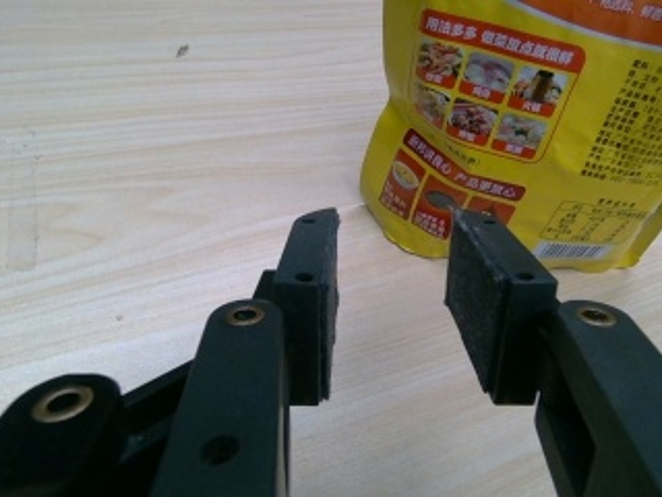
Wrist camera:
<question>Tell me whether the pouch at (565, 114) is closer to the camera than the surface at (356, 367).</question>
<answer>Yes.</answer>
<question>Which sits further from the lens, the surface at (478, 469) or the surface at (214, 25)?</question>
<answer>The surface at (214, 25).</answer>
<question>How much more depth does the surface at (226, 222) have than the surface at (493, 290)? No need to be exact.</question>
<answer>0.12 m.</answer>
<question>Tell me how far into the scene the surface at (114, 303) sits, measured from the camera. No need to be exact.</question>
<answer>0.17 m.</answer>
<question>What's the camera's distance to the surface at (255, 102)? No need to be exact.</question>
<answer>0.26 m.</answer>
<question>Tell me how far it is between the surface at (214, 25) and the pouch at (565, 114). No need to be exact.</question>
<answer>0.25 m.</answer>
